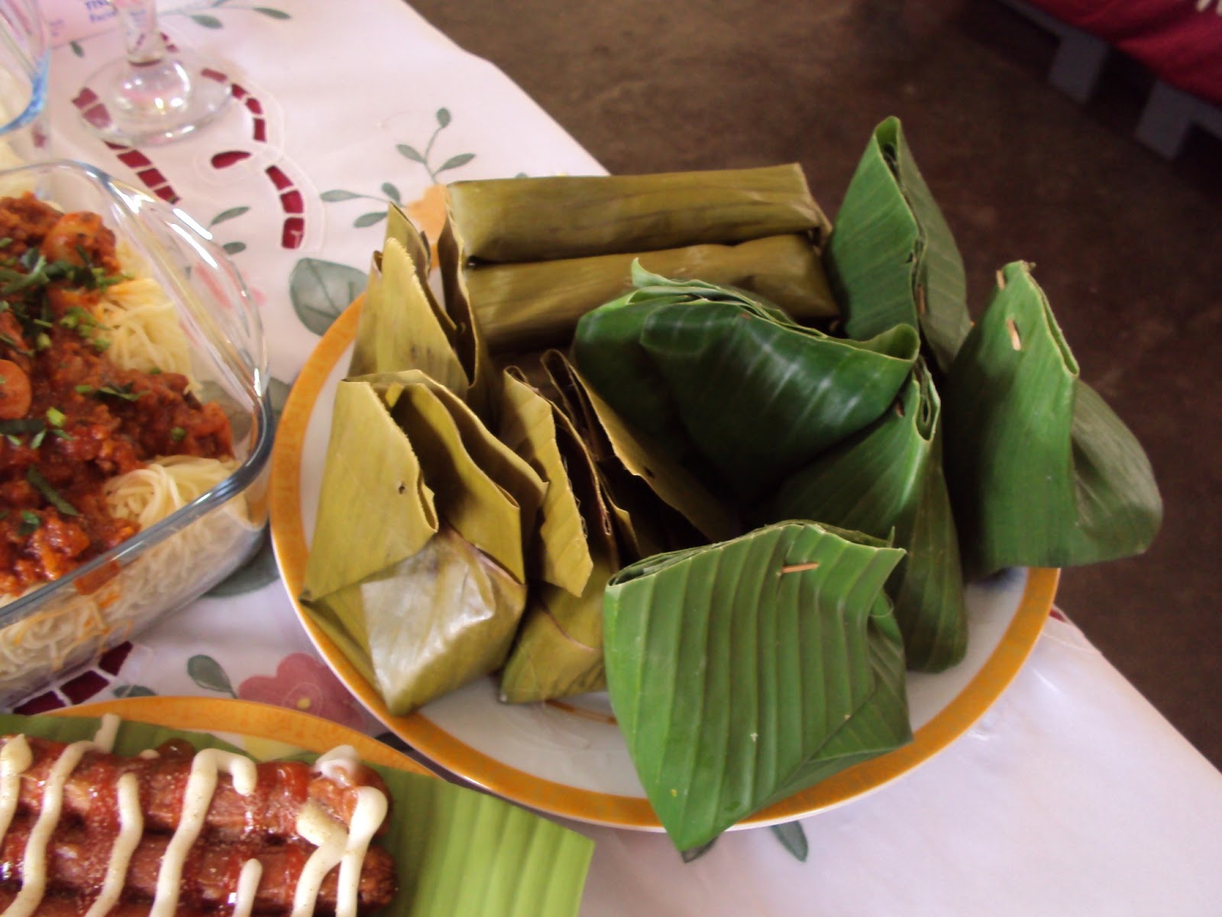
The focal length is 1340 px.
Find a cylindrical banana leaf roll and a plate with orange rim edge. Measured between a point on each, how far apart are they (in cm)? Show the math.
Cylindrical banana leaf roll: pixel (628, 212), depth ≈ 57.4 cm
Plate with orange rim edge: pixel (582, 727), depth ≈ 47.0 cm
Offset across the image ≈ 20.0 cm
Depth offset = 57.4 - 47.0 = 10.4 cm
Straight-line distance = √(offset across the image² + depth offset²) = √(20.0² + 10.4²) = 22.5 cm
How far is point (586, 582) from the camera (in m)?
0.448
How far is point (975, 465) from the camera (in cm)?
49.0
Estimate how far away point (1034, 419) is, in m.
0.459
